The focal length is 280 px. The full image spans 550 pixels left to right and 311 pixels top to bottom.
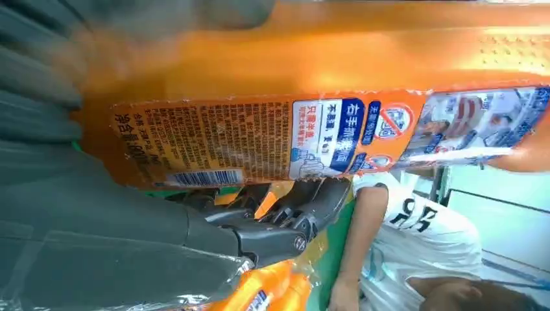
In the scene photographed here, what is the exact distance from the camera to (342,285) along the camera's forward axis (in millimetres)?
731

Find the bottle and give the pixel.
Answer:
(272, 129)

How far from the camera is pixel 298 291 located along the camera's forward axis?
0.436 metres
